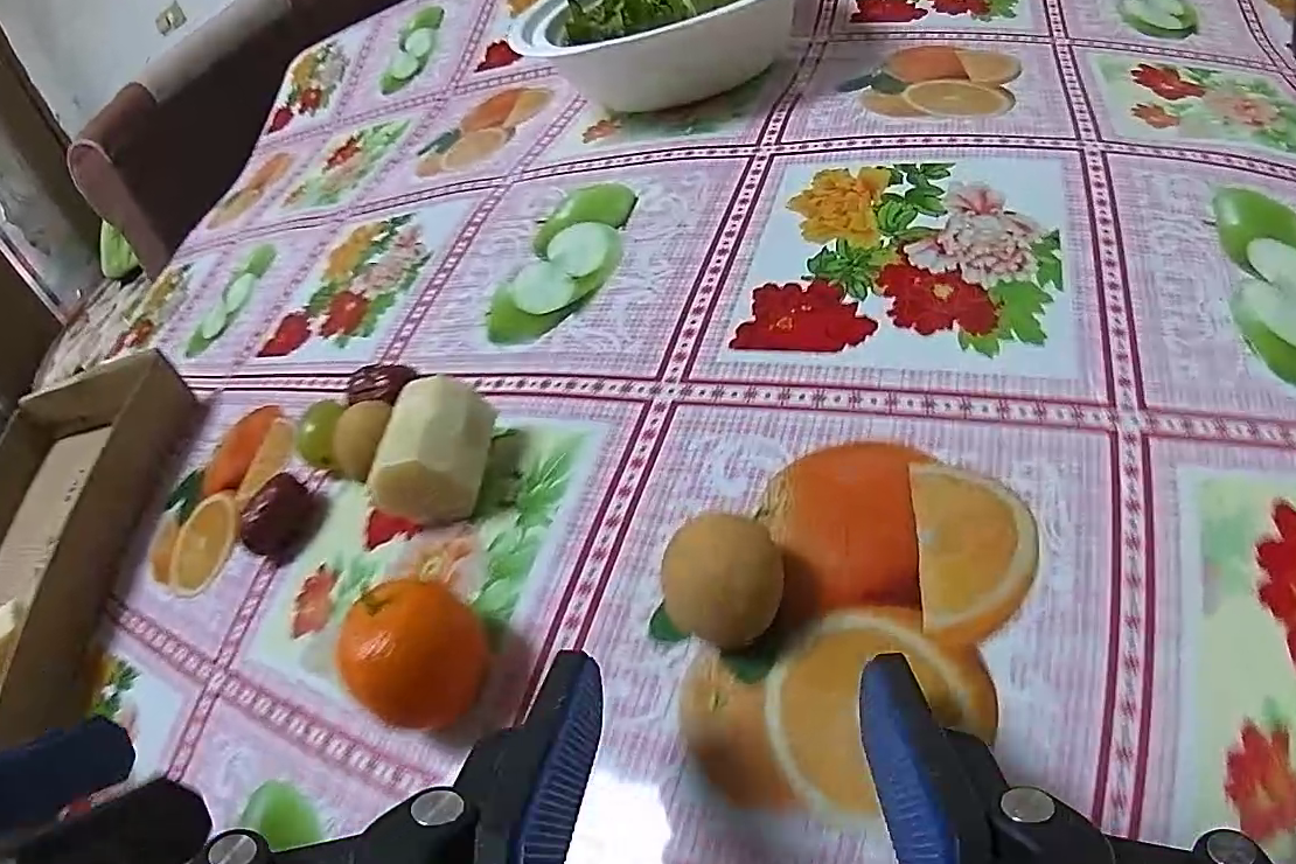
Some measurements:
Q1. Is the brown round fruit's width bigger than 5cm? Write 1 for yes and 0 for no.
A1. 0

Q2. Please estimate how far the orange seen at [410, 650] lies from the brown round fruit seen at [723, 580]. (in cm)
A2. 6.9cm

